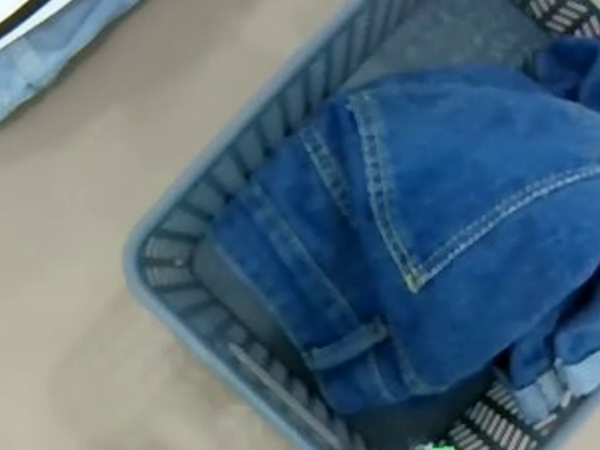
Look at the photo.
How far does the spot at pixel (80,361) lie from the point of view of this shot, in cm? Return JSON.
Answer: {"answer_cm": 45.5}
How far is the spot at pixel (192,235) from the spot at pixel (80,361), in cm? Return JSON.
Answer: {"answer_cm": 12.0}
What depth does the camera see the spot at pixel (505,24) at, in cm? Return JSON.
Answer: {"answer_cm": 46.5}
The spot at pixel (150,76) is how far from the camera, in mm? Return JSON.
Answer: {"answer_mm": 466}
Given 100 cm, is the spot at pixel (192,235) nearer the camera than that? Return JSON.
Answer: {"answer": true}
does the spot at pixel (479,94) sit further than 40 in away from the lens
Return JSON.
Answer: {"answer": false}
